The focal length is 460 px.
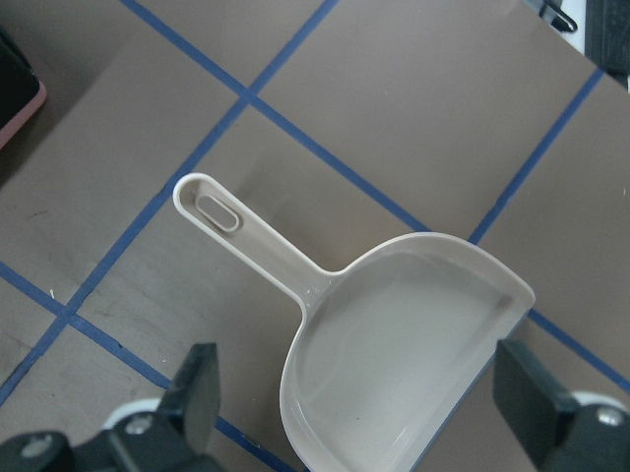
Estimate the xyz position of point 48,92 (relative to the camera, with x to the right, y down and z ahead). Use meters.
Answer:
(-0.229, -0.119, 0.382)

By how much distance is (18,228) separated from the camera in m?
0.38

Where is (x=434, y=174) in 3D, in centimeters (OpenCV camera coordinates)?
(10.1, -5.4, 41.5)

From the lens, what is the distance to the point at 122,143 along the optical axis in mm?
387

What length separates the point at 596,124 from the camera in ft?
1.43

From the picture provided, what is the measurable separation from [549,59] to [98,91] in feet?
1.34

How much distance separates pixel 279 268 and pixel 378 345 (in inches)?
4.56

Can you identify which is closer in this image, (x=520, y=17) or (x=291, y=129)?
(x=291, y=129)

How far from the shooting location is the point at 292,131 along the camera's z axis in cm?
40.3

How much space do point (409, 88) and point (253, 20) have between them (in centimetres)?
15.1

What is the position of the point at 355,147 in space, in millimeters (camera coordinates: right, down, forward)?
(29, -77, 408)

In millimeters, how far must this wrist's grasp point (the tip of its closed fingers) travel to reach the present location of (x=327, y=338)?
244

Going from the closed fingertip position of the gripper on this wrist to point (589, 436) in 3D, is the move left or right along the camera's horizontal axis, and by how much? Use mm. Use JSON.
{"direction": "right", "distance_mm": 39}

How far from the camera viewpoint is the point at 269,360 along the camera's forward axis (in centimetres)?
39.2

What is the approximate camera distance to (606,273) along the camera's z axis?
1.406 feet

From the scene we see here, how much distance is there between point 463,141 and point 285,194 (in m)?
0.17

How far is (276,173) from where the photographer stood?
40.0 cm

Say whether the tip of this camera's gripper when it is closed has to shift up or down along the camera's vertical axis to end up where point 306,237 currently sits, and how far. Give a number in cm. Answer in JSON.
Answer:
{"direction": "up", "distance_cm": 3.6}

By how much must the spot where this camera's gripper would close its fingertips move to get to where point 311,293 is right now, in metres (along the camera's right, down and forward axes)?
(-0.021, 0.010, 0.224)

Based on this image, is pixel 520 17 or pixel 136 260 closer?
pixel 136 260

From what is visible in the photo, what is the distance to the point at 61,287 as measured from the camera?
0.38 metres

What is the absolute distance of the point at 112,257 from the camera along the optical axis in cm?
38.2

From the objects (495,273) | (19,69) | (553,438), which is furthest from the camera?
(495,273)

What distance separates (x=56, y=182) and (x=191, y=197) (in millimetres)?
146

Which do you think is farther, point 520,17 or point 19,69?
point 520,17

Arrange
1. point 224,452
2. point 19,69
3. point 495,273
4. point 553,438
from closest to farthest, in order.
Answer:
point 553,438 < point 19,69 < point 224,452 < point 495,273

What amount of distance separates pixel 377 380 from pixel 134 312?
0.21 m
